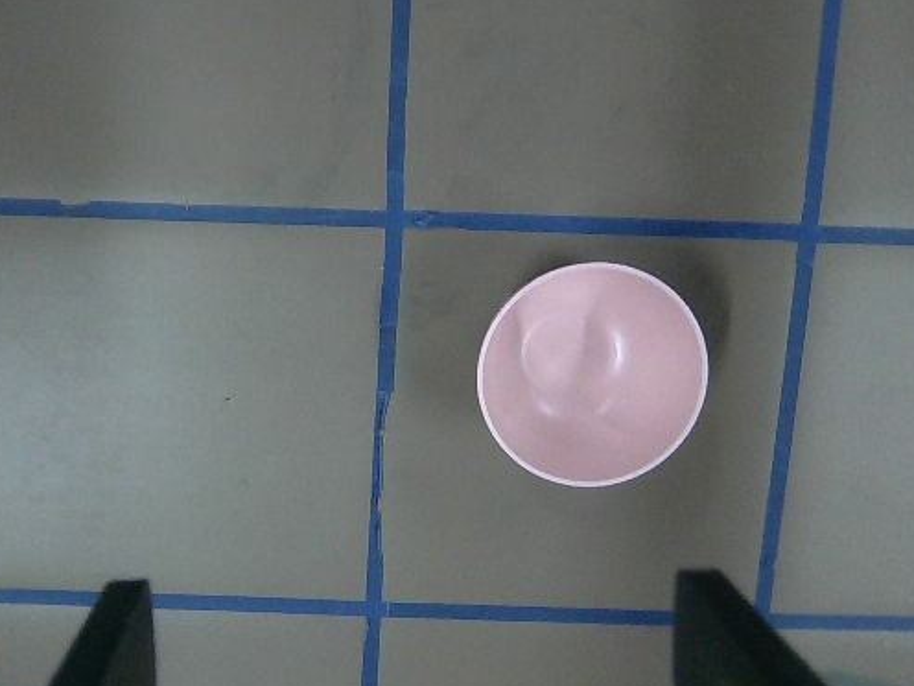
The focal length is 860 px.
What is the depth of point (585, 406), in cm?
50.0
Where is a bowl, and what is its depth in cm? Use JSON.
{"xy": [592, 371], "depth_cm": 49.6}
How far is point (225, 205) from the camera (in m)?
0.480
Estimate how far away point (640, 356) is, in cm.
48.3
